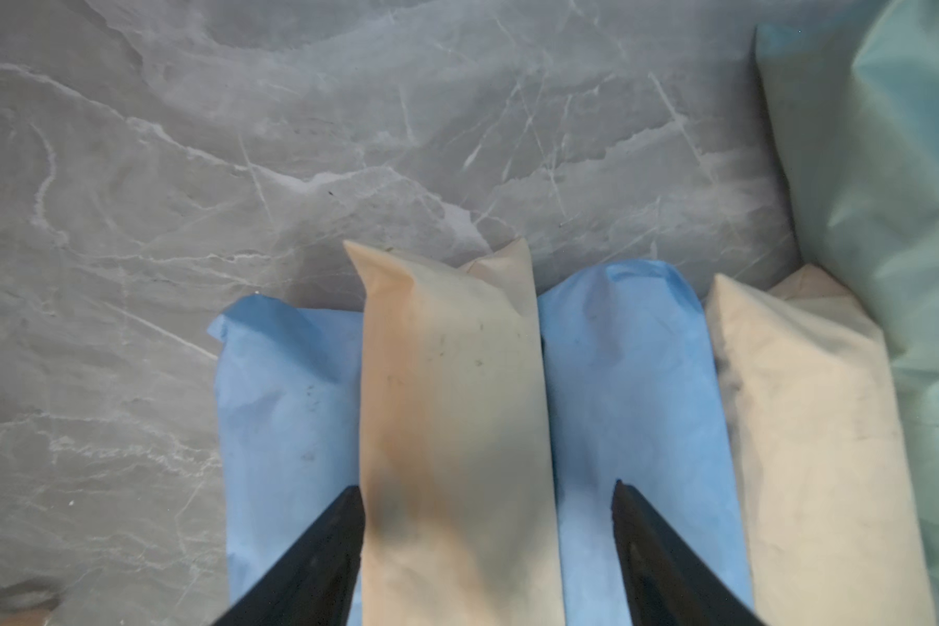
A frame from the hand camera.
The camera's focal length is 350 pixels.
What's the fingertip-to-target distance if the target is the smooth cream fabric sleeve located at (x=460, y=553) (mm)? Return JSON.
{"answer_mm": 14}
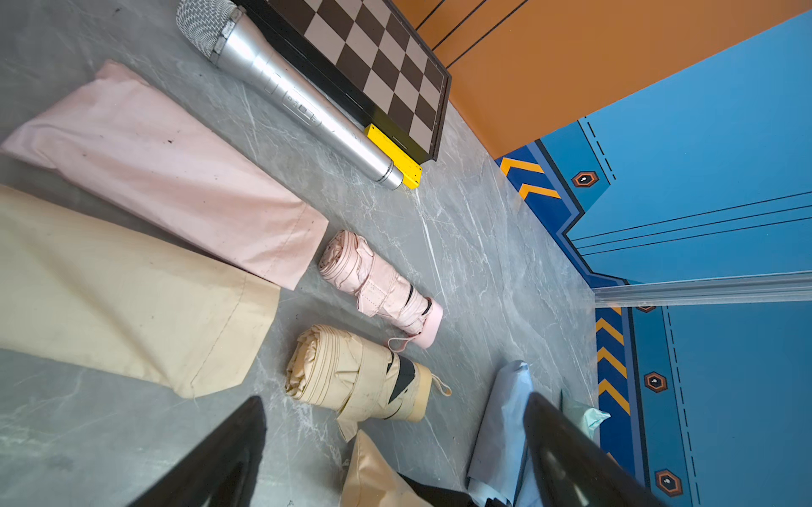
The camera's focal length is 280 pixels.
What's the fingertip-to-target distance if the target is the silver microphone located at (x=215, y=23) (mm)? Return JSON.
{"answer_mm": 278}
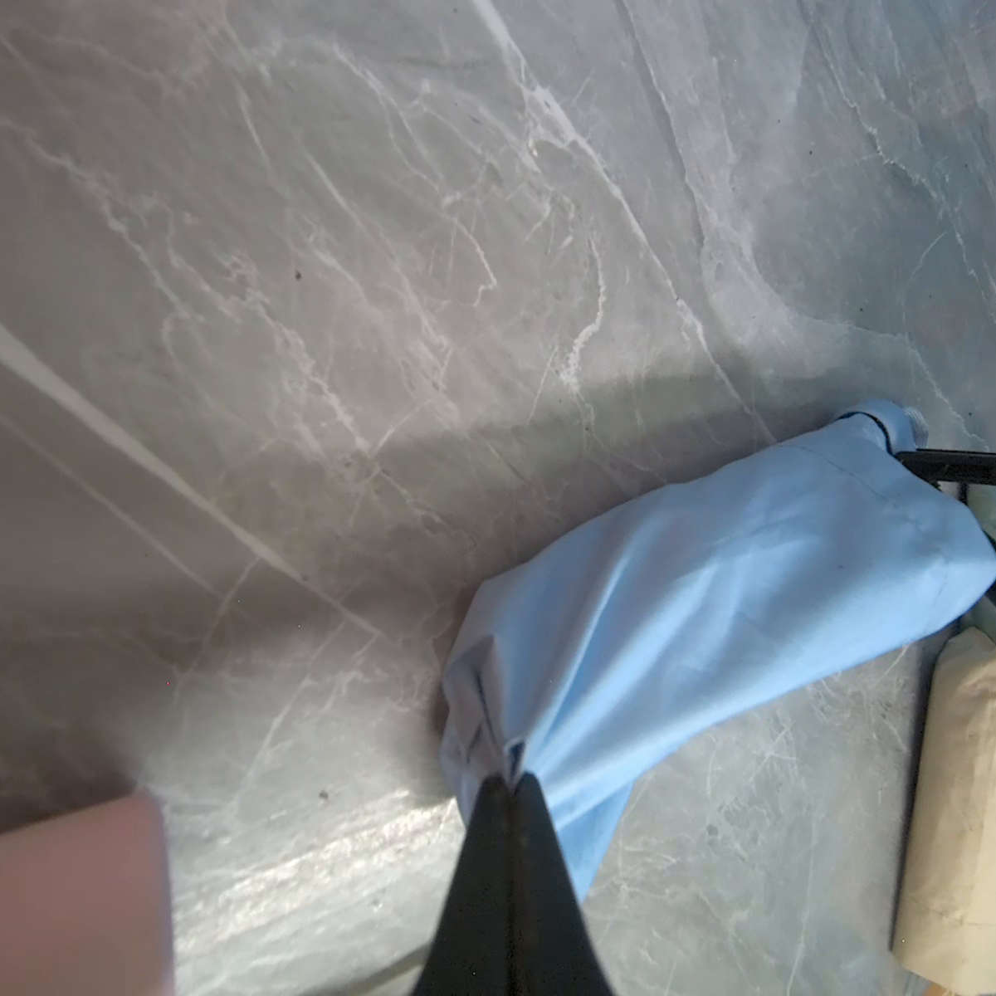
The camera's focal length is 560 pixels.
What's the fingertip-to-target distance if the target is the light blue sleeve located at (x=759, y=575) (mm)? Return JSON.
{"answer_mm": 86}
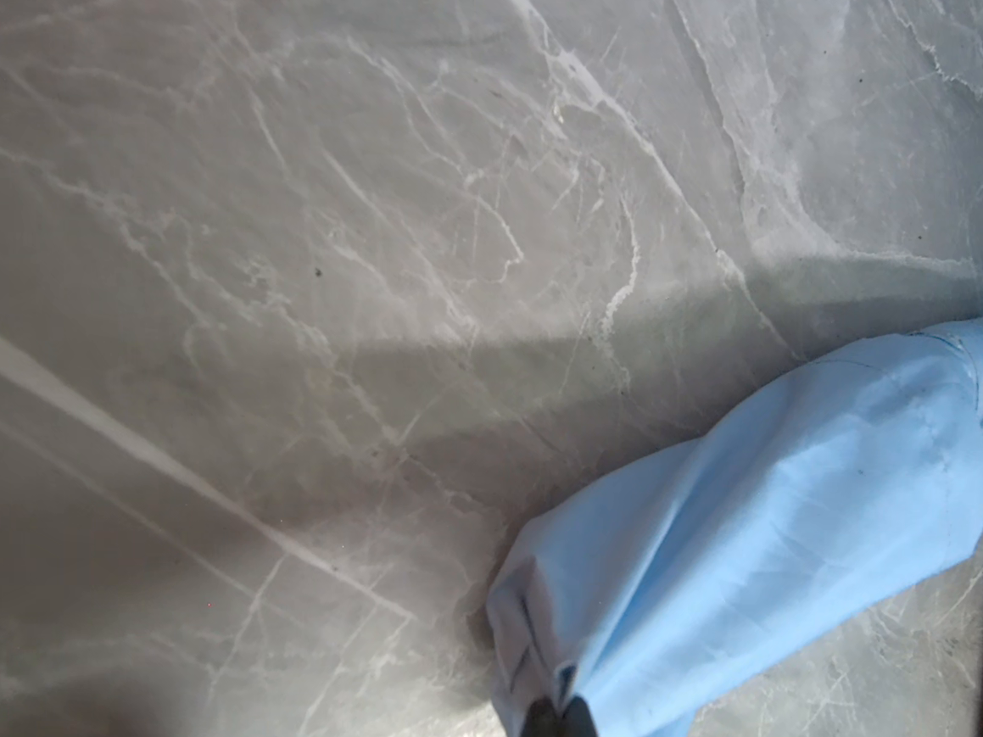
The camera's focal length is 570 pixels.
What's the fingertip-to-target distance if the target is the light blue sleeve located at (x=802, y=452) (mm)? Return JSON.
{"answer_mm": 89}
